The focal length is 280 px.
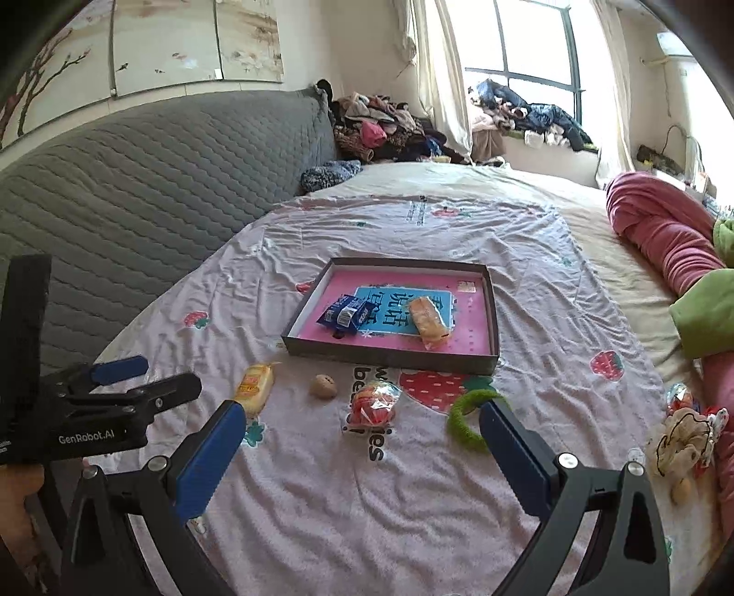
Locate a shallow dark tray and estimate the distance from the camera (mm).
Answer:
[388,355], 370 mm

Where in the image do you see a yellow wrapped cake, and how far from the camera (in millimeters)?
(255, 384), 345 millimeters

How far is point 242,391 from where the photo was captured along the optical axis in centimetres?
33.7

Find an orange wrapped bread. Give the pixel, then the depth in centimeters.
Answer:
(428, 320), 39.5 centimeters

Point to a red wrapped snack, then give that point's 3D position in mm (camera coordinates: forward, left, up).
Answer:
(373, 406), at (277, -9, -87)

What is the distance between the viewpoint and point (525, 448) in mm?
73

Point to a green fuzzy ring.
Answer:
(460, 423)

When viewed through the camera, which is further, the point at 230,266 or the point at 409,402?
the point at 230,266

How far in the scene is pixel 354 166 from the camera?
1392 mm

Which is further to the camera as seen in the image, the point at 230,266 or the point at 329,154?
the point at 329,154

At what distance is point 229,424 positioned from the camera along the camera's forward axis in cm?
9.4

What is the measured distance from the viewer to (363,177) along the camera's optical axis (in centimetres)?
131.2

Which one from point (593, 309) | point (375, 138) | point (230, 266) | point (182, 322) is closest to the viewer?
point (593, 309)

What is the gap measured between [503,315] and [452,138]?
2.20m

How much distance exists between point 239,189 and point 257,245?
37.1cm

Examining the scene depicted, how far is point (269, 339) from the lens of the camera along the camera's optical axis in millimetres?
448

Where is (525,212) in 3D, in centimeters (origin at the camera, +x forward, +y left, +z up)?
(74.1, -51.2, 34.2)

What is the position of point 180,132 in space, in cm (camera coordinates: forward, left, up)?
(61.0, 59.3, 60.9)

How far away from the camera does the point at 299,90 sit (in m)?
1.39

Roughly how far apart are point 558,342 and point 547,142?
2714 millimetres

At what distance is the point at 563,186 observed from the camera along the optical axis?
1067mm

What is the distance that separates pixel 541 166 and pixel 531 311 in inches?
103.43

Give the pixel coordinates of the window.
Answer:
(539, 42)
